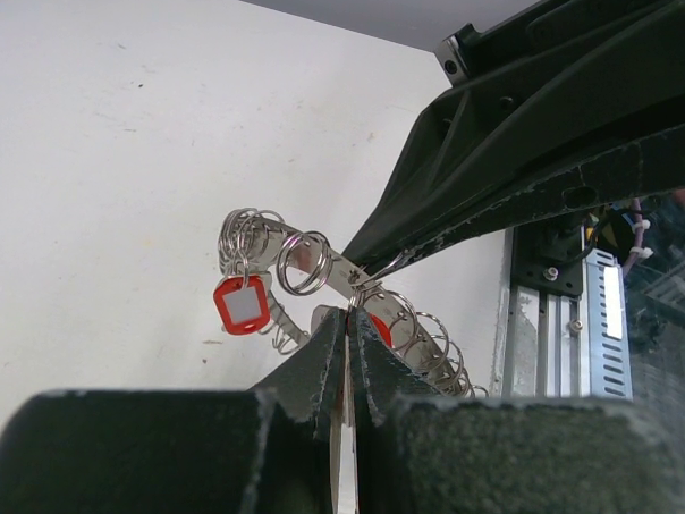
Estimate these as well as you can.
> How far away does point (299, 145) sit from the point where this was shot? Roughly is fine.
Approx. 50 centimeters
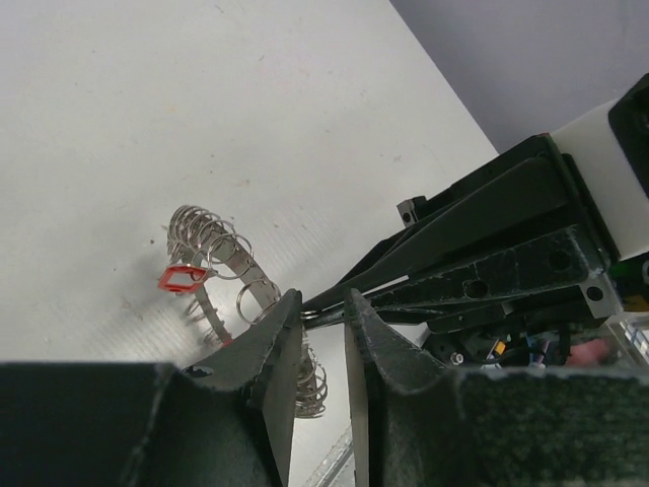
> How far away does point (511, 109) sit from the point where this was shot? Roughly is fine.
Approx. 63 centimeters
